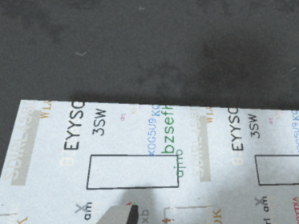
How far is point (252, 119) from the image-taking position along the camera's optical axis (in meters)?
0.12

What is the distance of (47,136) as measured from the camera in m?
0.11

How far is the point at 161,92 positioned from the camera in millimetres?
156

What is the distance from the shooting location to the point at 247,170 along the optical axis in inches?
4.46

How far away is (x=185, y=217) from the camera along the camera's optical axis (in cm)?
10.6

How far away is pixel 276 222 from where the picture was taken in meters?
0.11

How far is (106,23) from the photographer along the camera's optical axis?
170mm

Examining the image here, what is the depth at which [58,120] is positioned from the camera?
116mm

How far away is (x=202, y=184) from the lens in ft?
0.36

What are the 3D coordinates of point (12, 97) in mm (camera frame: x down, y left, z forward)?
(-8, 70, 149)

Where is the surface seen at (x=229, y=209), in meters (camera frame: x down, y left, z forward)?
(0.039, -0.032, 0.107)
